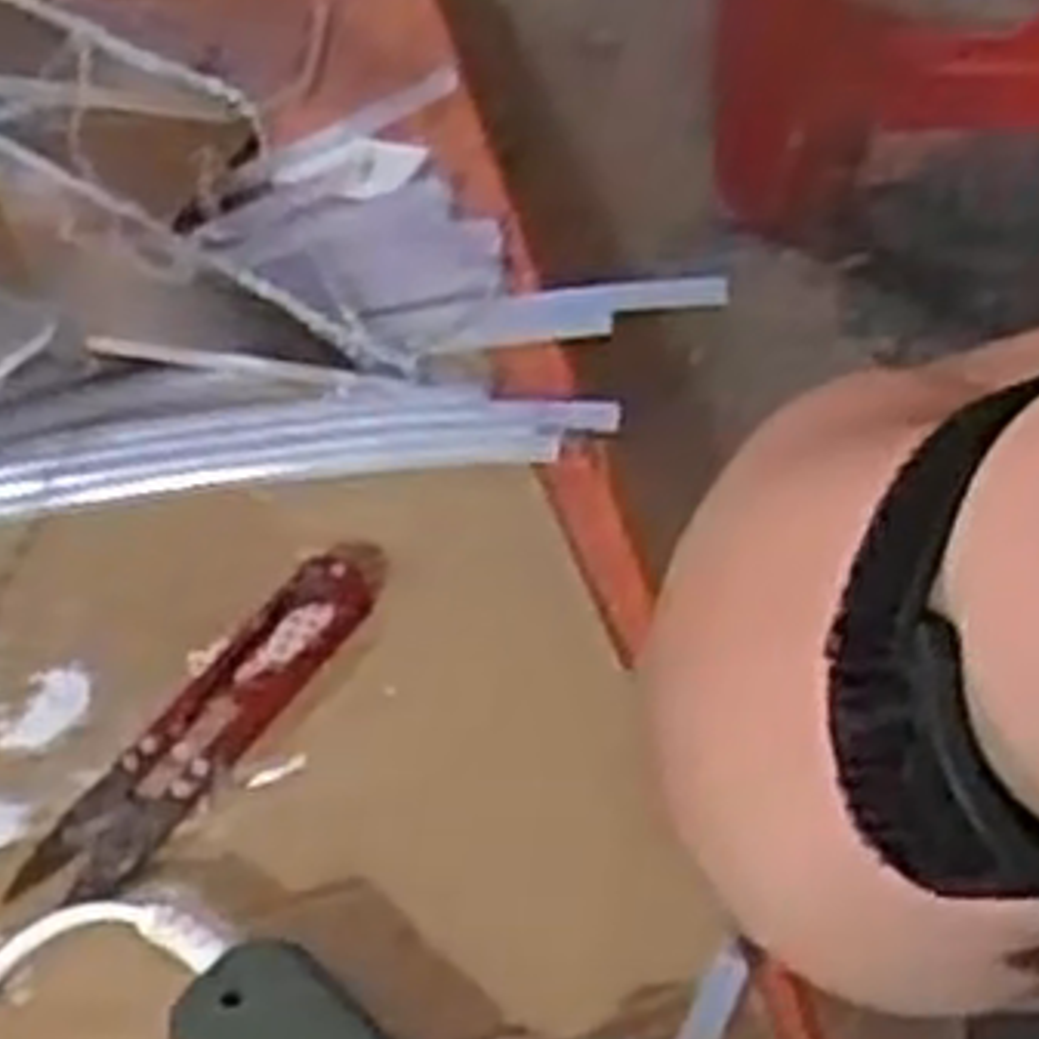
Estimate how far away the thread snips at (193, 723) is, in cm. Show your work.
Edges: (353, 544), (15, 902)
Real span ≈ 11.8 cm
Apparent span = √((353 - 15)² + (902 - 544)²) = 492 px
Focal length ≈ 2230 px
Distance from the camera = focal length · real span / apparent span = 2230 · 11.8 / 492 = 53.5 cm
